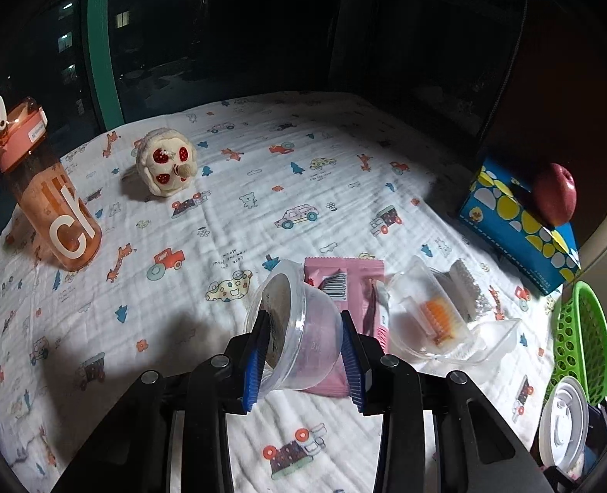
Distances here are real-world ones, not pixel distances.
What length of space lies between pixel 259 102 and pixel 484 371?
61.4cm

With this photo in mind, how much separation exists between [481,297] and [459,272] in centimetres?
3.7

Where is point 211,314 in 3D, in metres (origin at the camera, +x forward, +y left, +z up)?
(0.190, 0.080, -0.059)

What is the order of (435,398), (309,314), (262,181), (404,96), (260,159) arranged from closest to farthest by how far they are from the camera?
(435,398)
(309,314)
(262,181)
(260,159)
(404,96)

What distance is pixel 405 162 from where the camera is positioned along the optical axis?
38.1 centimetres

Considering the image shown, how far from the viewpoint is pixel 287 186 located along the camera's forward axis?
304mm

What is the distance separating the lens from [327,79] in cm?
57.7

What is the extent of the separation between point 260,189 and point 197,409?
273 millimetres

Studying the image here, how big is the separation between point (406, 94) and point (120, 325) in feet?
2.473

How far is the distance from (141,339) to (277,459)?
0.153 m

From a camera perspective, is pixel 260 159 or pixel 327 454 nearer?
pixel 327 454

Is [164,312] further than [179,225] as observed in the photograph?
No

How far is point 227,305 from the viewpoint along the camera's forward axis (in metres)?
0.197

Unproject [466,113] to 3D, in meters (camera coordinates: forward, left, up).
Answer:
(0.411, -0.395, 0.330)

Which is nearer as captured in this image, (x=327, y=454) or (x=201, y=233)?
(x=327, y=454)

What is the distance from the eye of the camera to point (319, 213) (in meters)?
0.278

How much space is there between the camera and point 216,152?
0.345m

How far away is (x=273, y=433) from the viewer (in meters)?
0.135

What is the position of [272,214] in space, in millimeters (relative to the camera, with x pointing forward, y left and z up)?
(270, 36, 37)

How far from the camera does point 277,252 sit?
9.38 inches

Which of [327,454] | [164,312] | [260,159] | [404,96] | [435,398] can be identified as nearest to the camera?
[435,398]

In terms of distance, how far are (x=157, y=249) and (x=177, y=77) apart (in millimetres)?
368

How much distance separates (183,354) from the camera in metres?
0.164
